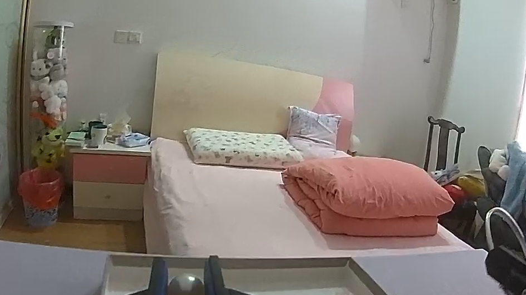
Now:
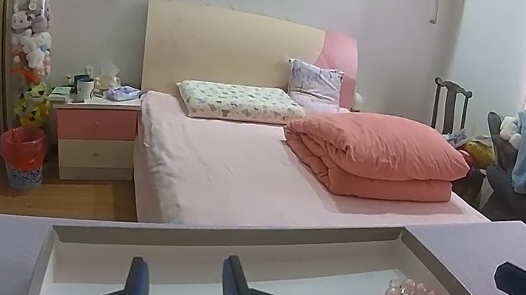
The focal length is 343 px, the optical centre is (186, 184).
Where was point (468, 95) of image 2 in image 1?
[461, 130]
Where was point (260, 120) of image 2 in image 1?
[260, 165]
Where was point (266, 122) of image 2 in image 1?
[266, 167]
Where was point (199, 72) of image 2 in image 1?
[205, 120]
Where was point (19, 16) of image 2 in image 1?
[38, 64]
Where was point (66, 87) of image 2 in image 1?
[81, 133]
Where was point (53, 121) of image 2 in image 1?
[68, 163]
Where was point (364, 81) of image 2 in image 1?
[360, 124]
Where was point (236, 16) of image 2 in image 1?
[239, 67]
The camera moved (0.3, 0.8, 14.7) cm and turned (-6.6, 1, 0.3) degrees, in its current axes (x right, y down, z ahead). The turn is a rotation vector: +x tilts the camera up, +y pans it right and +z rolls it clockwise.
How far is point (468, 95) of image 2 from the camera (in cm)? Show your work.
In image 1: (461, 130)
Lens distortion: too large to triangulate
Depth ~ 189.7 cm
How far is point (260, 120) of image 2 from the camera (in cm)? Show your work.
In image 1: (260, 165)
Lens distortion: small
With the camera's turn undone = (260, 165) rotated by (6.6, -1, -0.3) degrees = (254, 125)
Shift in x = 254 - 260 = -6 px, too small to triangulate
Depth ~ 171.1 cm
